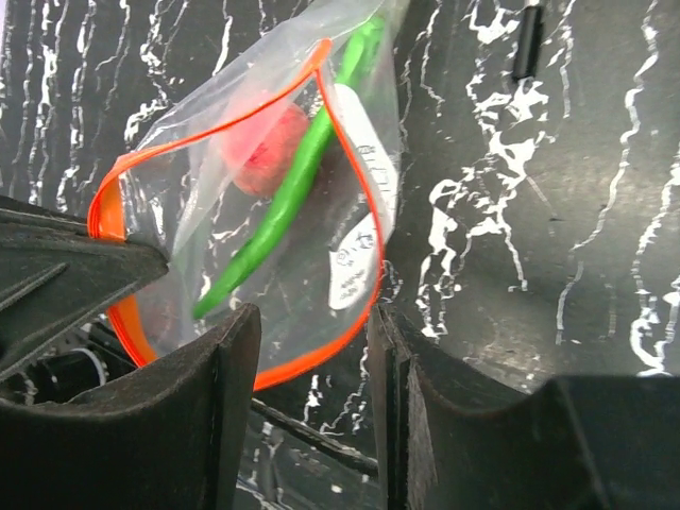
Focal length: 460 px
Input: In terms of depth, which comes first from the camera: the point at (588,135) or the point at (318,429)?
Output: the point at (588,135)
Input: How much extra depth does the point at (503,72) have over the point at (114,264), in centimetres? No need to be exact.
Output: 12cm
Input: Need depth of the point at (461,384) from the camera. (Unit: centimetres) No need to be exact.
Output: 8cm
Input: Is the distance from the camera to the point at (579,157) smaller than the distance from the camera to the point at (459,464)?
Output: no
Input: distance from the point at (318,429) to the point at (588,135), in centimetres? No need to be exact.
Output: 29cm
